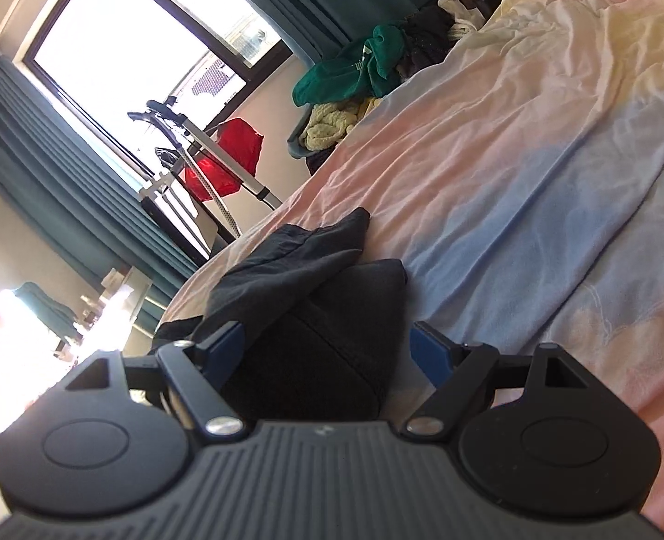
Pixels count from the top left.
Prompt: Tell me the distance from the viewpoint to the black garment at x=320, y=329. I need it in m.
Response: about 0.252 metres

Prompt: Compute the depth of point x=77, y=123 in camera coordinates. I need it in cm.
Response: about 148.3 centimetres

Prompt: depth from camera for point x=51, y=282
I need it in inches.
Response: about 64.5 inches

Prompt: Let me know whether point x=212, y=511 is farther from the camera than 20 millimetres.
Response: yes

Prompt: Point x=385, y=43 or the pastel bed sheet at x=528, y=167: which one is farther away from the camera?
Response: point x=385, y=43

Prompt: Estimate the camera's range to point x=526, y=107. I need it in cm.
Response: about 35.8 centimetres

